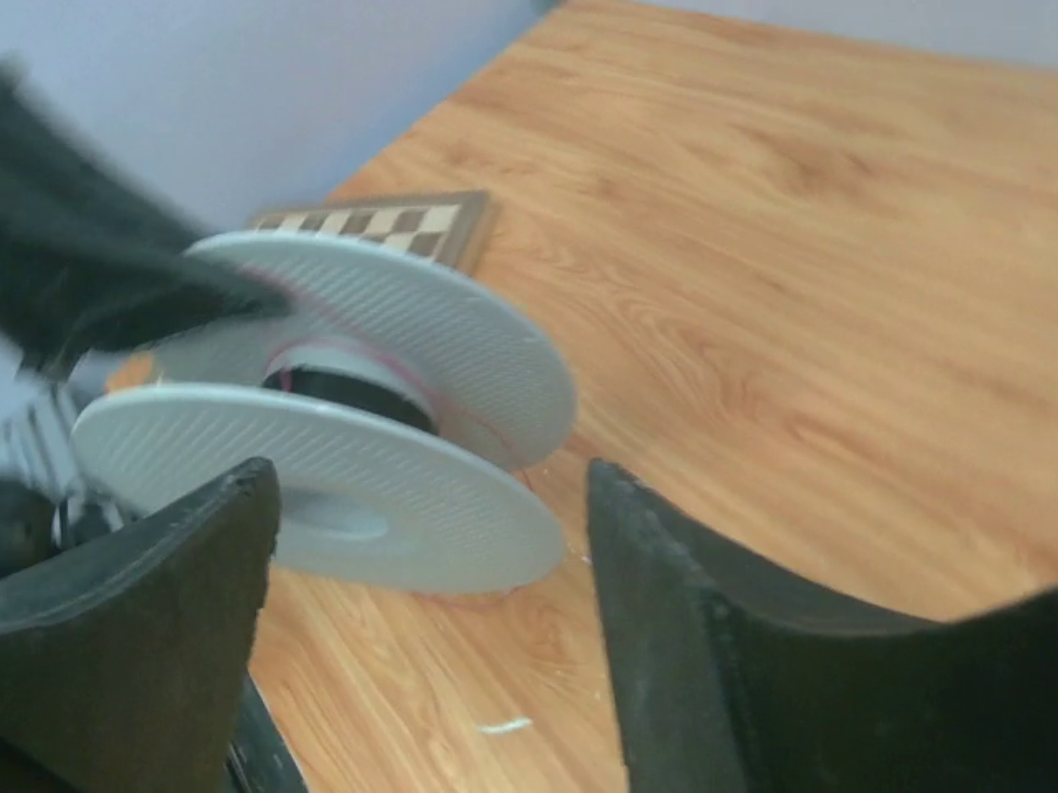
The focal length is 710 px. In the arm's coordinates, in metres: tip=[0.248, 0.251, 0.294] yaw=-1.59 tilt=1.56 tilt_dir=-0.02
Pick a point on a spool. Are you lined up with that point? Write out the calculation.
Spool: pixel (395, 392)
Spot straight below the gripper: (664, 759)
Error right in the image ≈ -0.054 m
Error up in the image ≈ 0.102 m
Image right, in the arm's axes = (cos(yaw), sin(yaw)) = (cos(-1.59), sin(-1.59)) = (-0.019, -1.000)
Image up, in the arm's axes = (-sin(yaw), cos(yaw)) = (1.000, -0.019)
Move = error right × image right + error up × image up = -0.054 × (-0.019, -1.000) + 0.102 × (1.000, -0.019) = (0.103, 0.052) m
Target = tip + move = (0.248, 0.251) + (0.103, 0.052) = (0.351, 0.303) m
Length of the move = √(0.103² + 0.052²) = 0.115 m
Lined up (within 0.02 m)? 0.115 ≥ 0.02, so no
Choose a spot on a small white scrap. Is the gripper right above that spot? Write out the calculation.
Small white scrap: pixel (521, 722)
Spot straight below the gripper: (664, 759)
Error right in the image ≈ -0.073 m
Error up in the image ≈ 0.025 m
Image right, in the arm's axes = (cos(yaw), sin(yaw)) = (cos(-1.59), sin(-1.59)) = (-0.019, -1.000)
Image up, in the arm's axes = (-sin(yaw), cos(yaw)) = (1.000, -0.019)
Move = error right × image right + error up × image up = -0.073 × (-0.019, -1.000) + 0.025 × (1.000, -0.019) = (0.026, 0.073) m
Target = tip + move = (0.248, 0.251) + (0.026, 0.073) = (0.274, 0.324) m
Length of the move = √(0.026² + 0.073²) = 0.077 m
Lined up (within 0.02 m)? 0.077 ≥ 0.02, so no
